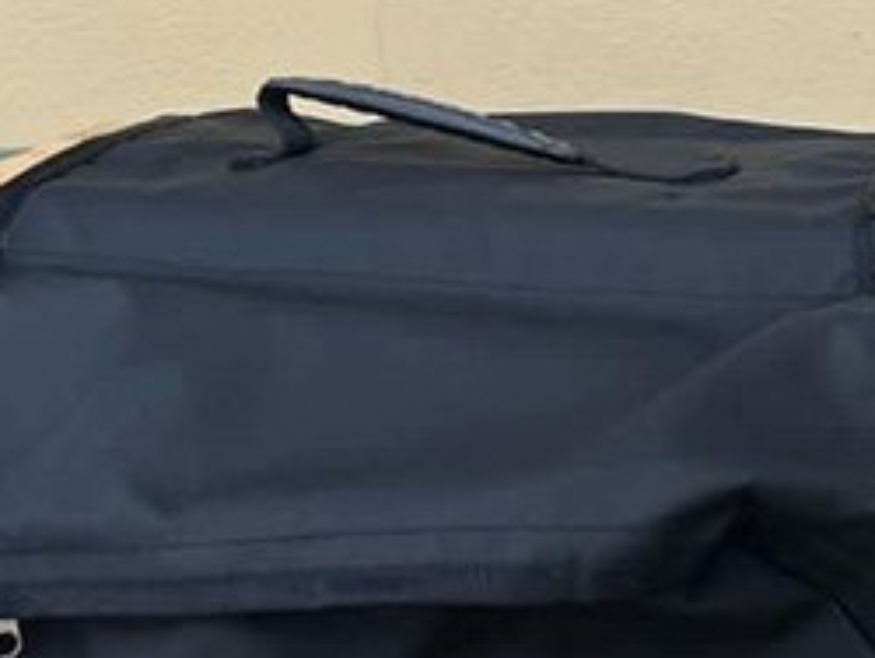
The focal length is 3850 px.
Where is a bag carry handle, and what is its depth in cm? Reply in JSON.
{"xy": [442, 124], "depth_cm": 139.1}
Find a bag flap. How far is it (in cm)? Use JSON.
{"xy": [442, 547], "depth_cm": 127.6}
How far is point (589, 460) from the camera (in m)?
1.28
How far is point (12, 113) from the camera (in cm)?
193.6
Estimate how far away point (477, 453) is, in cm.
129.7
